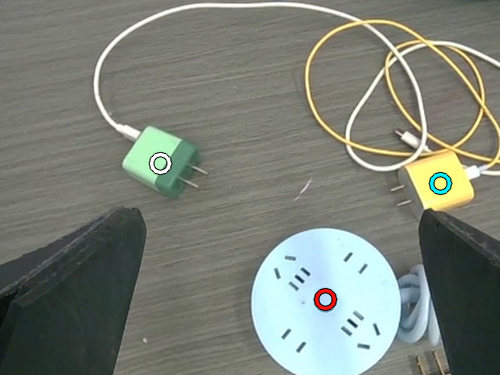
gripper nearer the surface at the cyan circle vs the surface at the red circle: The surface at the red circle
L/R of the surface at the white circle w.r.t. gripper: Left
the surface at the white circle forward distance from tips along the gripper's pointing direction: 5.8 inches
